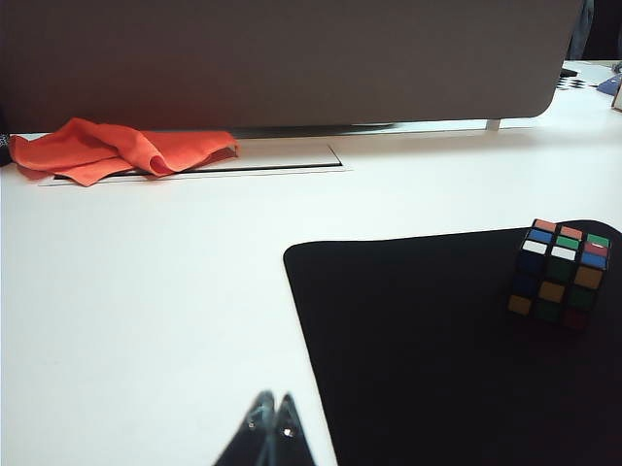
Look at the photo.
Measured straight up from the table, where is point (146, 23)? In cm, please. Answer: Its height is 17.0 centimetres.
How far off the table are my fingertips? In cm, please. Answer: The tips are 15.1 centimetres up.
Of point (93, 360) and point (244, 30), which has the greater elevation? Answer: It's point (244, 30).
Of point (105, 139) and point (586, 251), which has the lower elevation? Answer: Point (105, 139) is lower.
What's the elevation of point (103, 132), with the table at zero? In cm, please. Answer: It's 3.5 centimetres up.
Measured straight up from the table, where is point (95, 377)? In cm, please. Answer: Its height is 0.0 centimetres.
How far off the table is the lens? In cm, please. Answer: It's 23.2 centimetres up.
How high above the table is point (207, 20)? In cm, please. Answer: Its height is 17.4 centimetres.
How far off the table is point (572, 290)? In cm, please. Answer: Its height is 4.0 centimetres.
